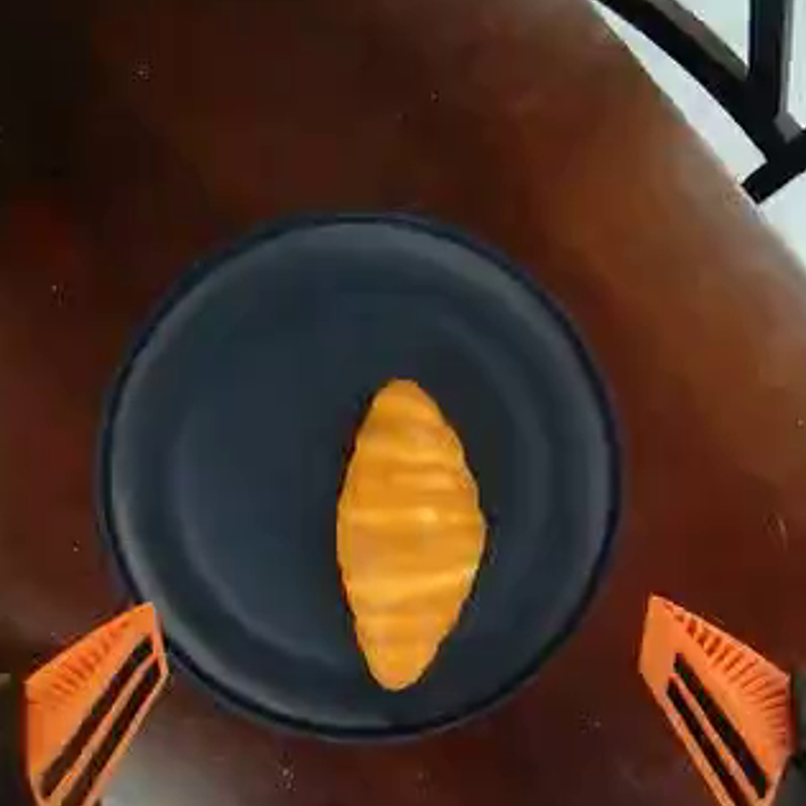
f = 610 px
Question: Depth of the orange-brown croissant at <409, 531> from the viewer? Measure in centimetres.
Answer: The orange-brown croissant at <409, 531> sits about 27 centimetres away.

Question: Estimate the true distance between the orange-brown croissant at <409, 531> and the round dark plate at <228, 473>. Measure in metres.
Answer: Estimated: 0.11 metres.

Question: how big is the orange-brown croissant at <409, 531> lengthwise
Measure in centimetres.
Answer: Somewhere around 14 centimetres.

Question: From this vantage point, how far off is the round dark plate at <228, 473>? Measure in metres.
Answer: Somewhere near 0.31 metres.

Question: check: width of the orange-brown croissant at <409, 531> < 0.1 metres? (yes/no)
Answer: Yes.

